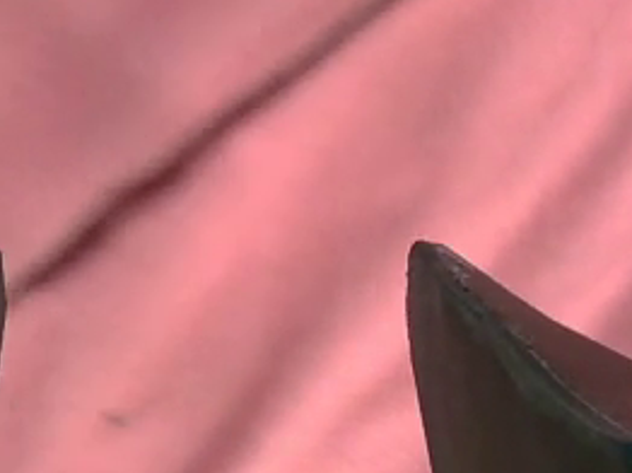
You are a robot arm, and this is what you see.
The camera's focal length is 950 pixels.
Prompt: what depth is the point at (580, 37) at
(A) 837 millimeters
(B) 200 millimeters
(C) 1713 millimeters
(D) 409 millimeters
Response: B

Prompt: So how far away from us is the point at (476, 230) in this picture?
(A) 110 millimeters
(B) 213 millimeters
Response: B

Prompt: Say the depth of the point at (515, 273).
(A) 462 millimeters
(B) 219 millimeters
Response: B

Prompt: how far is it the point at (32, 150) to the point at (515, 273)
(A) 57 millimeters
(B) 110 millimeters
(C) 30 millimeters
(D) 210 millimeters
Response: B

